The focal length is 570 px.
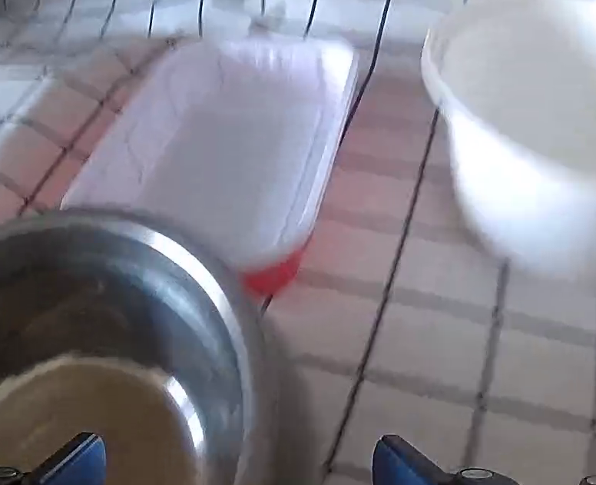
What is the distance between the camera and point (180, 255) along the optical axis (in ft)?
0.53

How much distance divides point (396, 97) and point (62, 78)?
200 millimetres

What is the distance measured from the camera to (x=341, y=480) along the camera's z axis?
0.619 feet

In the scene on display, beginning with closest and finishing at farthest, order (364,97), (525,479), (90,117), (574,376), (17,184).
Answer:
(525,479)
(574,376)
(17,184)
(90,117)
(364,97)

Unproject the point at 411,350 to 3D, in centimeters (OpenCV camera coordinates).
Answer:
(4.6, 4.2, 22.4)

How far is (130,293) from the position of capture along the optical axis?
0.568ft

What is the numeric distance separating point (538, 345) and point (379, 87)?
194 mm

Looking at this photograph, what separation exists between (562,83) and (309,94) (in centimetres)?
15.1

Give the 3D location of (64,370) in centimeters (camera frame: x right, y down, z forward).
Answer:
(-7.8, 4.2, 17.7)

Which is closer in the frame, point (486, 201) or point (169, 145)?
point (486, 201)

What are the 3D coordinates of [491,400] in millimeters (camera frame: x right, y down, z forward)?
(76, 58, 206)

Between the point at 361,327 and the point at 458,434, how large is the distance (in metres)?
0.06

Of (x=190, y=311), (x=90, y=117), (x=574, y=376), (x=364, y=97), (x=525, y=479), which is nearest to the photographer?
(x=190, y=311)

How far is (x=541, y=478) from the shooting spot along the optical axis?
0.18 m

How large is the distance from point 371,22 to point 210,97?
115 millimetres

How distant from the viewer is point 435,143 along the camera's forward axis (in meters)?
0.31

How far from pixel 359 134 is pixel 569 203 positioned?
158mm

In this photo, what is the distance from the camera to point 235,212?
0.939 feet

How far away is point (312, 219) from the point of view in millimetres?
225

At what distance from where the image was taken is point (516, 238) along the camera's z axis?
22.1 centimetres

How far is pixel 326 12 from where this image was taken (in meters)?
0.36

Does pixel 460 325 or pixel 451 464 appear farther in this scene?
pixel 460 325
